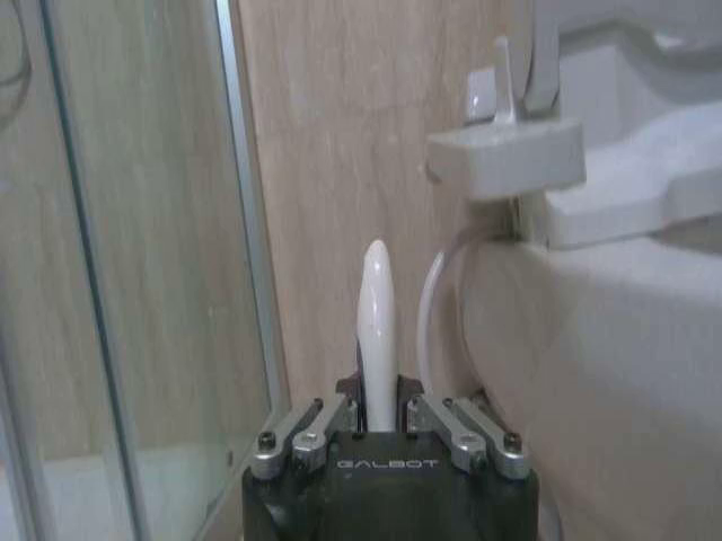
(1) What's the distance from my viewpoint to point (x=32, y=239), in inches?
Solution: Looks like 12.8 inches.
(2) What's the distance between point (x=14, y=424) and point (x=619, y=189), in inches?
Solution: Roughly 19.9 inches in a straight line.
(3) Can you tell how far point (x=552, y=330) is from the camera, in inches?
Solution: Around 11.6 inches.
(4) Find the distance between point (x=109, y=461) and the camera. Give it in inches.
Solution: Roughly 16.5 inches.
(5) depth of point (x=54, y=469)
Give it in inches.
Solution: Roughly 13.4 inches from the viewpoint.
